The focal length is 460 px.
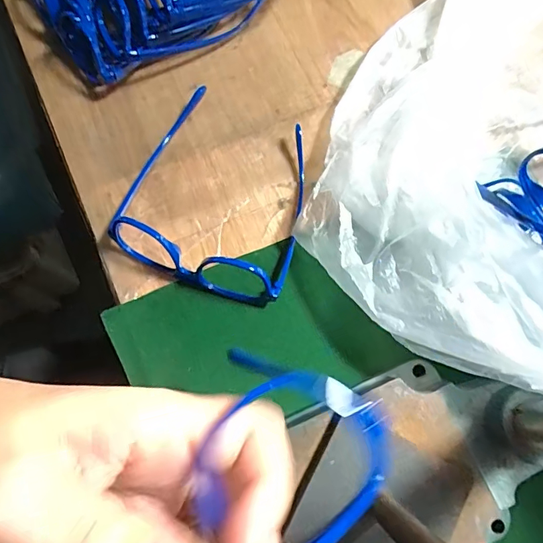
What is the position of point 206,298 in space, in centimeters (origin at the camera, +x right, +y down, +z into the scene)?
(-4.6, 1.9, 32.7)

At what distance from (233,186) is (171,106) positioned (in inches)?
3.33

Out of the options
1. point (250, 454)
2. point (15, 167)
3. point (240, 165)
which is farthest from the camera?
point (15, 167)

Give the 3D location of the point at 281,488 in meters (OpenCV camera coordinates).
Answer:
(0.003, 0.059, 0.126)

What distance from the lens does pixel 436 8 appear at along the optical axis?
366 mm

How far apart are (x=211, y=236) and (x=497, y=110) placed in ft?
0.775

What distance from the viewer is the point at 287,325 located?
0.321m

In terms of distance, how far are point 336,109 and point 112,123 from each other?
17.3 centimetres

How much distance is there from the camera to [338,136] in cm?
32.5

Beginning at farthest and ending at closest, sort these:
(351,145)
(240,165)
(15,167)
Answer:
1. (15,167)
2. (240,165)
3. (351,145)

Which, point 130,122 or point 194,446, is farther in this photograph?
point 130,122

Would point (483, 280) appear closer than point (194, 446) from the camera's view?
No

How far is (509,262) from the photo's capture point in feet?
0.885

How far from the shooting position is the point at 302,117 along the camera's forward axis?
36.1 centimetres

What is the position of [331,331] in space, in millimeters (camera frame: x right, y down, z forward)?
(41, 41, 316)

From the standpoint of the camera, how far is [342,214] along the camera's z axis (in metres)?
0.291

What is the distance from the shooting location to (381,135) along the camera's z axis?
30.8cm

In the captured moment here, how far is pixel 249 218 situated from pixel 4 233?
0.464 metres

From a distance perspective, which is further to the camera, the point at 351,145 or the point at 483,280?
the point at 351,145

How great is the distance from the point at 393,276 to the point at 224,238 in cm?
12.5

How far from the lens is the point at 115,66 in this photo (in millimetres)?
349

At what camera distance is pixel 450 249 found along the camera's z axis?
0.268m

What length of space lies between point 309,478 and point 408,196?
179 millimetres
